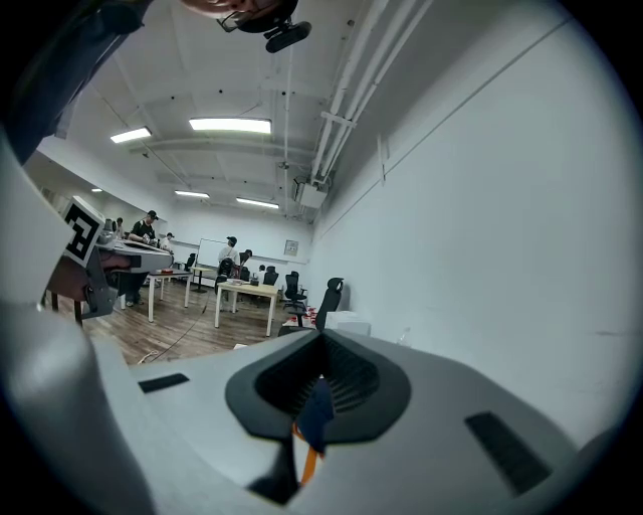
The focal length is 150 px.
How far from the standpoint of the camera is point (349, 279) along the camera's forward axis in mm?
1761

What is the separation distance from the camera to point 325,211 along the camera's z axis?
3884mm

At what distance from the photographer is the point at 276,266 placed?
198.89 inches

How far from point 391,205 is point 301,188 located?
7.917 ft

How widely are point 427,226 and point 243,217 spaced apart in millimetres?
5356

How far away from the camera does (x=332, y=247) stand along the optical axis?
2.747 m

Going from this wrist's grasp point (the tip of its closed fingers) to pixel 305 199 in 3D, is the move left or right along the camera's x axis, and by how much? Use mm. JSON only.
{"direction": "left", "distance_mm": 318}

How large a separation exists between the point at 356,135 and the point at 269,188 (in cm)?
296.9

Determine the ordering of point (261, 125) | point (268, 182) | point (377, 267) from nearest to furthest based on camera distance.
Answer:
point (377, 267), point (261, 125), point (268, 182)

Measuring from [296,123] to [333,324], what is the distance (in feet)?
10.086

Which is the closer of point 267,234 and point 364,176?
point 364,176

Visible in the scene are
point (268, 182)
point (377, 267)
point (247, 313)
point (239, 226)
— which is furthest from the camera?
point (239, 226)

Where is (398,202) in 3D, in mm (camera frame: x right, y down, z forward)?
(599, -398, 1043)

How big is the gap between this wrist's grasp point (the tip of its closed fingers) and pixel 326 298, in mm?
1816

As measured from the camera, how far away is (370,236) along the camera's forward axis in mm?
1417

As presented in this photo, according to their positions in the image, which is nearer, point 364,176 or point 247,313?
point 364,176

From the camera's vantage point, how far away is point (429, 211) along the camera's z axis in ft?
2.421

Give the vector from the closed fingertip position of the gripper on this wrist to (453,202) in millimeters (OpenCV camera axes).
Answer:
(668, -312, 474)

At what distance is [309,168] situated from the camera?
2886mm

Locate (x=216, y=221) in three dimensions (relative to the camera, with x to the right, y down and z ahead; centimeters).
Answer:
(-364.1, -117.4, 468.5)

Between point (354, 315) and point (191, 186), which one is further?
point (191, 186)

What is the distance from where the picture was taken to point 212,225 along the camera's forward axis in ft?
15.282

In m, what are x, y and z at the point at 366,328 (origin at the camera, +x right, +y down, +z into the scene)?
(0.375, 0.592, 1.123)

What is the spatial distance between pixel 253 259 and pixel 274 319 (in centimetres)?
247.9

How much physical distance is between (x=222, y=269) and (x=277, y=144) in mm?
2802

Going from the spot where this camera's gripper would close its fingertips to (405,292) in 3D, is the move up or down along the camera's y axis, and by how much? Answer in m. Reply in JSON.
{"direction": "down", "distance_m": 0.177}

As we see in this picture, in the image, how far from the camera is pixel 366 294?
1.313 meters
